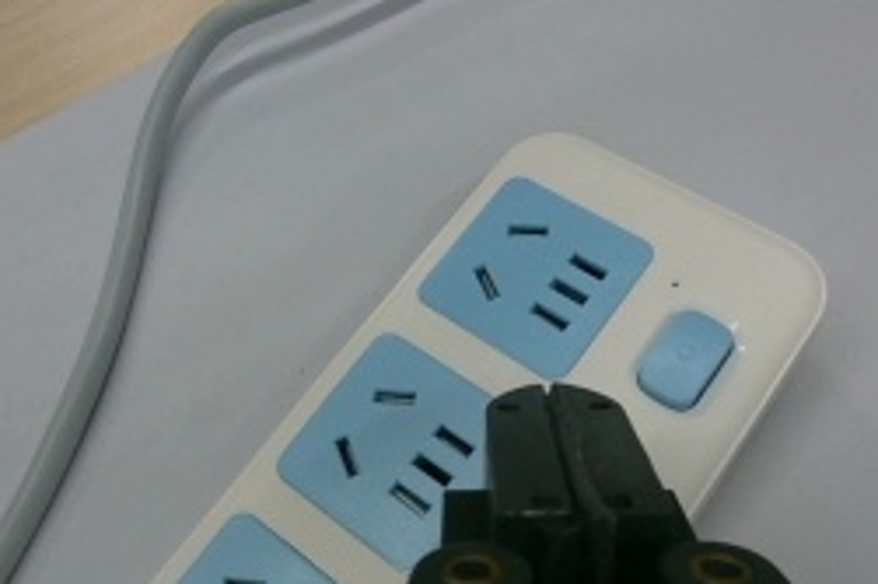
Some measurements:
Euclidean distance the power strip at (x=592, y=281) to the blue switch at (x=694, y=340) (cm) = 2
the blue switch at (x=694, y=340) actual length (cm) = 2
